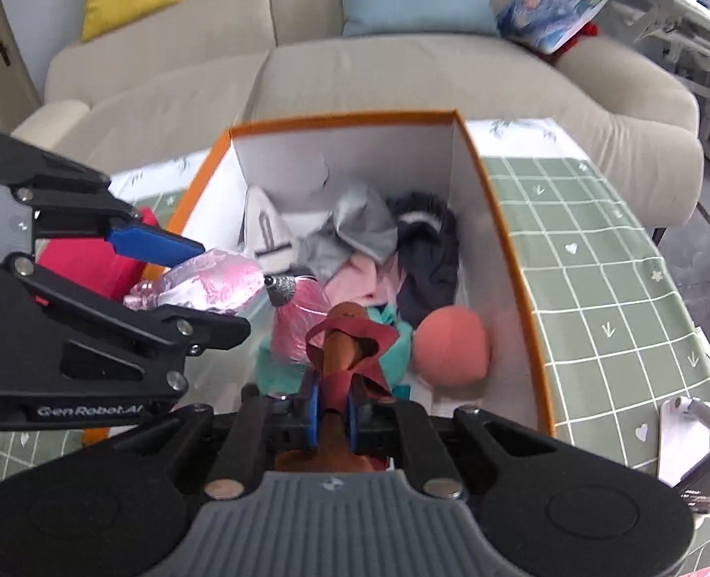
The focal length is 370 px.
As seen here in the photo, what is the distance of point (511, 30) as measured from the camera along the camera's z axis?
75.1 centimetres

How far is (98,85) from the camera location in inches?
36.02

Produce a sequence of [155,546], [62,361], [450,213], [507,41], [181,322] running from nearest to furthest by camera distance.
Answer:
[155,546], [62,361], [181,322], [450,213], [507,41]

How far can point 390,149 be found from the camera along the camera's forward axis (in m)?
0.310

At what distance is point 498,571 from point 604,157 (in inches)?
28.35

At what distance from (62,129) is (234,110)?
75.2 centimetres

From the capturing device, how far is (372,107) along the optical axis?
54.0 centimetres

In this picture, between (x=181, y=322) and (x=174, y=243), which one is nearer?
(x=181, y=322)

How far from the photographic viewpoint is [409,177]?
33.2 centimetres

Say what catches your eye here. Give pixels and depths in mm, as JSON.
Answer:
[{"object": "beige sofa", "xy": [390, 74], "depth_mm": 600}, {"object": "pink brocade pouch", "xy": [212, 282], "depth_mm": 147}, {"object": "dark furry garment", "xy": [428, 252], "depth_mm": 301}, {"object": "orange-rimmed white box", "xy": [341, 121], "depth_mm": 290}, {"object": "green checked tablecloth", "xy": [604, 277], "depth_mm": 291}, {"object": "coral ball", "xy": [453, 349], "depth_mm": 206}]

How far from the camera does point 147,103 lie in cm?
70.8

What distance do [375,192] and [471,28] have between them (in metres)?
0.820

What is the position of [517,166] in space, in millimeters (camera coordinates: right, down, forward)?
(200, -149, 408)

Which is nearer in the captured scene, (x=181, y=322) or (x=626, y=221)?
(x=181, y=322)

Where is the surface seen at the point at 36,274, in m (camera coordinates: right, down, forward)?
(-0.092, -0.004, 0.079)

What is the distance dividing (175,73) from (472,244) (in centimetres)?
103.5

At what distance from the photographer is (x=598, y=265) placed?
30.1cm

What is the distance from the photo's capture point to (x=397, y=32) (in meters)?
0.780
